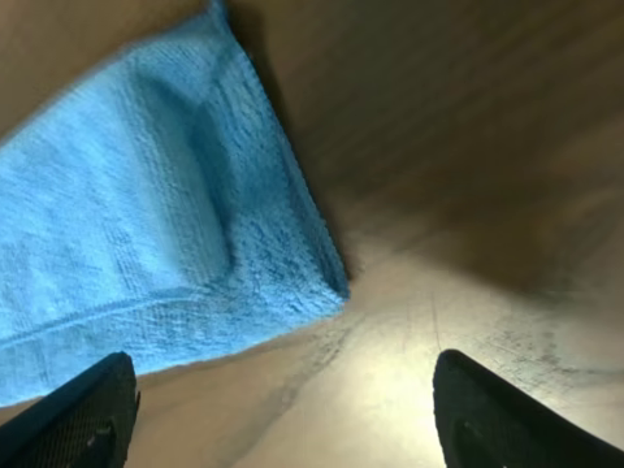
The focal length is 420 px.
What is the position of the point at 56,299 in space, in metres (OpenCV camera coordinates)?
(-0.103, 0.026, 0.161)

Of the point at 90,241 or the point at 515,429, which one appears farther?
the point at 90,241

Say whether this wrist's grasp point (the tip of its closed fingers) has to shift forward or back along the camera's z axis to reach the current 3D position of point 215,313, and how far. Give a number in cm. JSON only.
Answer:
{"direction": "forward", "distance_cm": 4.4}

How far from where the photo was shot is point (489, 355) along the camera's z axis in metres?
0.128

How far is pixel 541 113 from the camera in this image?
0.370ft

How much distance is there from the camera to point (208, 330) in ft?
0.463

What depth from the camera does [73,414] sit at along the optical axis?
6.6 centimetres

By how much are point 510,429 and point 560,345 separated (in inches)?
2.56

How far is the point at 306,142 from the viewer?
134 millimetres

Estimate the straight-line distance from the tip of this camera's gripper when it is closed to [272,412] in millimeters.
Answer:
70

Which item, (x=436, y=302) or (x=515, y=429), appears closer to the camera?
(x=515, y=429)

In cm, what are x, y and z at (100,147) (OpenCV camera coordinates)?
(-6.7, -2.7, 12.7)

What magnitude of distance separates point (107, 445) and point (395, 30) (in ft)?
0.408

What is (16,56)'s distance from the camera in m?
0.167

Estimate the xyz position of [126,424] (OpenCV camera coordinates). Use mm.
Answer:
(-40, 41, 87)

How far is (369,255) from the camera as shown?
0.134 metres

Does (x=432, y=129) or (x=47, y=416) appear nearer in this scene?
(x=47, y=416)

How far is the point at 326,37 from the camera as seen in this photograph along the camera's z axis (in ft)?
0.414

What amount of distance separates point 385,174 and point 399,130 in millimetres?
13

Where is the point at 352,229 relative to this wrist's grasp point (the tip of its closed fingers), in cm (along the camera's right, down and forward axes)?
(2.0, -3.6, 4.0)

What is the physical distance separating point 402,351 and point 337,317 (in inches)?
0.90

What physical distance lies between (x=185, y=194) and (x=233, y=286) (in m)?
0.033

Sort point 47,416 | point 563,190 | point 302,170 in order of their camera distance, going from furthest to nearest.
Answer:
point 302,170 > point 563,190 > point 47,416

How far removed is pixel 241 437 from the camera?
16.3cm

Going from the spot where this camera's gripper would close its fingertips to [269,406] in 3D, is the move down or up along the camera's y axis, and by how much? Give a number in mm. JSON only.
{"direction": "down", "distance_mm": 30}

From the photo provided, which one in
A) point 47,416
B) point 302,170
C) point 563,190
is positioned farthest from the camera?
point 302,170
